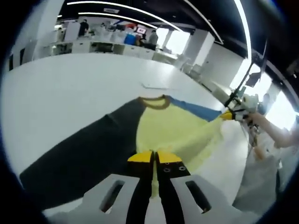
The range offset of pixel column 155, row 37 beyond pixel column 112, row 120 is 3554mm.
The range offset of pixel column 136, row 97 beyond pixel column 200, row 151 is 120mm.
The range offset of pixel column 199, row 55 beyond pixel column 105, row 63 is 2966mm.
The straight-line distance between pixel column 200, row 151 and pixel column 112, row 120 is 246mm.
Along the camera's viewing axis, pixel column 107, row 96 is 297mm out.
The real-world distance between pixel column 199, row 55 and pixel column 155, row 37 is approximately 2206mm.
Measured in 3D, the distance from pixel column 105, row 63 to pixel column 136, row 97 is 372mm.
